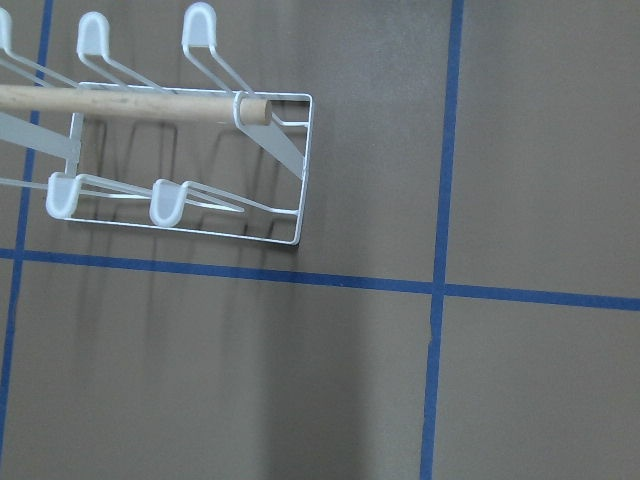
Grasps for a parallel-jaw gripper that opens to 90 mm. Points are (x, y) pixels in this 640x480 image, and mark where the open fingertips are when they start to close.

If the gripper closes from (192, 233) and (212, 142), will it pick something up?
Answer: No

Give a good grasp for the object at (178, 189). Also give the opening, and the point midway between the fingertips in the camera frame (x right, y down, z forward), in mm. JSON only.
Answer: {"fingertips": [[163, 245], [223, 169]], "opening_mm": 61, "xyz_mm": [-80, -20, 290]}

